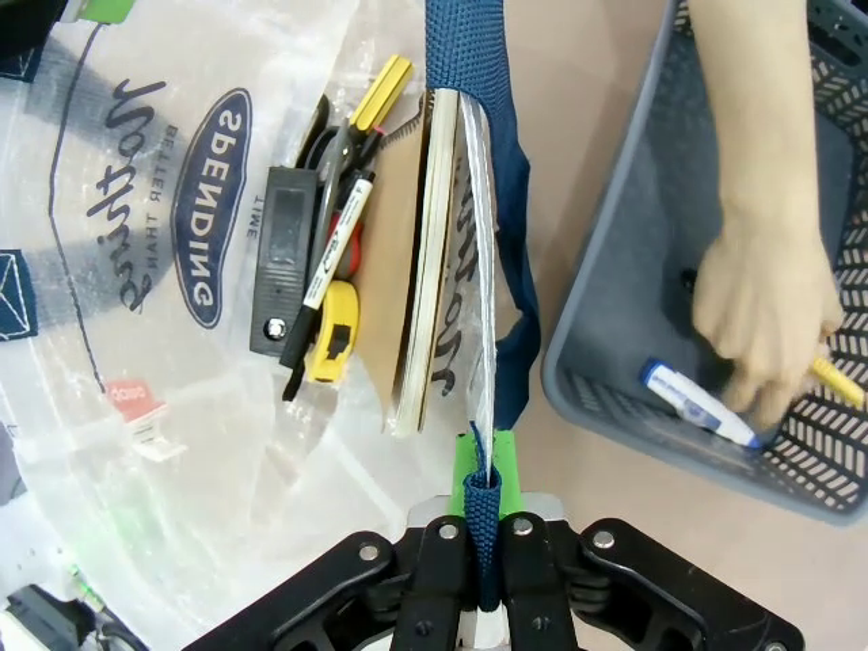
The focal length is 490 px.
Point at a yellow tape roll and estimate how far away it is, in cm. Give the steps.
Location: (339, 328)
Endpoints: (322, 381), (349, 284)
Apparent size = sqrt((349 - 322)^2 + (381 - 284)^2) = 101 px
True size ≈ 6.4 cm
Distance = focal length * true size / apparent size = 490 * 6.4 / 101 = 31.0 cm
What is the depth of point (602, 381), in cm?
33.1
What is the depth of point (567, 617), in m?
0.07
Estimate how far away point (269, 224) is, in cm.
29.1
